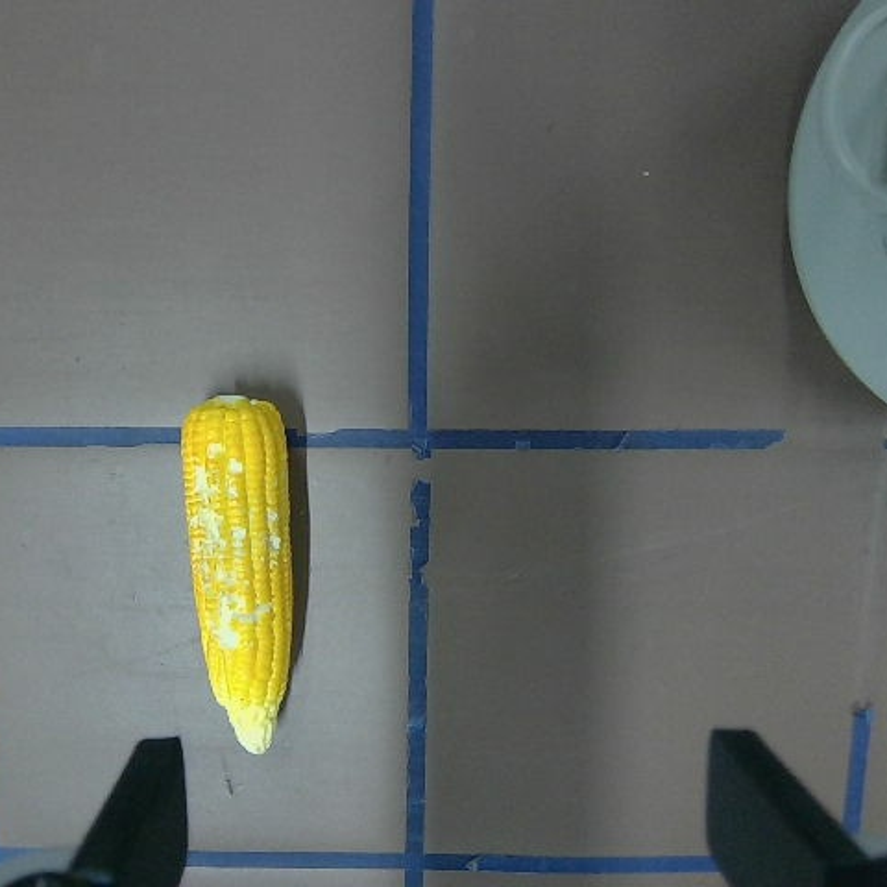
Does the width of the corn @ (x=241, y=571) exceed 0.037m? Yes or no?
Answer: Yes
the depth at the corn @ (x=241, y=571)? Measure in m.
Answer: 0.40m
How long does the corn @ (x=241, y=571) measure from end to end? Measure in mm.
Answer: 184mm
